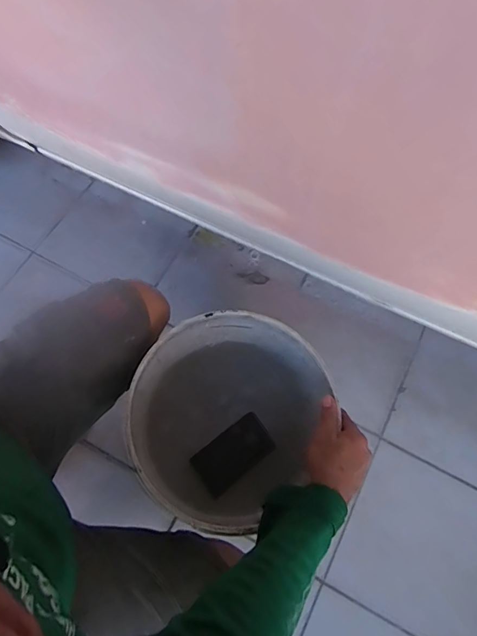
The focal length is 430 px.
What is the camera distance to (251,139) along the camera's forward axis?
49.6cm

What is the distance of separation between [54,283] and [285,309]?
0.562 metres

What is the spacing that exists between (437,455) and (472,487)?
89 millimetres

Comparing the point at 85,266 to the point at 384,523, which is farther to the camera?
the point at 85,266

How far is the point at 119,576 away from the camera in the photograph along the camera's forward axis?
555 millimetres

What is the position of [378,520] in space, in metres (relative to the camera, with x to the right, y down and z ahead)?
(0.275, 0.398, 0.848)

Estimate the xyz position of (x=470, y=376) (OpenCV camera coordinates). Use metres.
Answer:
(0.519, 0.130, 0.967)

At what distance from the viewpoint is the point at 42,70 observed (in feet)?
1.959

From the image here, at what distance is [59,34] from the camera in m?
0.512

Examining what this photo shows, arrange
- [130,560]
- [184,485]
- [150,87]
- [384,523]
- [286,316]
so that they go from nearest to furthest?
[150,87] → [130,560] → [184,485] → [384,523] → [286,316]

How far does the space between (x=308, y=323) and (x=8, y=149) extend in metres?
0.927

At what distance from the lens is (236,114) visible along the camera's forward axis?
47.6cm

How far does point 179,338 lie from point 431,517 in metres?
0.627

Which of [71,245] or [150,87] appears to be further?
[71,245]

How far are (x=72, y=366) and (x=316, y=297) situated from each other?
60.6 centimetres

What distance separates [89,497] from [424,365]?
762 millimetres

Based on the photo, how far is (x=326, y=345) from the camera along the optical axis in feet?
3.318

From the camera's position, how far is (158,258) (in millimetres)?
1055

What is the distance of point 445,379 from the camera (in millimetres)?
959

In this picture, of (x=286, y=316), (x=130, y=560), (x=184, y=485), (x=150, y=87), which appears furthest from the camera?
(x=286, y=316)

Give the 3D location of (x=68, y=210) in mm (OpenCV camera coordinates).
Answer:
(-436, -276, 1108)

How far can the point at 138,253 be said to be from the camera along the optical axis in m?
1.060

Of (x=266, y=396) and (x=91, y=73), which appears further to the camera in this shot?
(x=266, y=396)
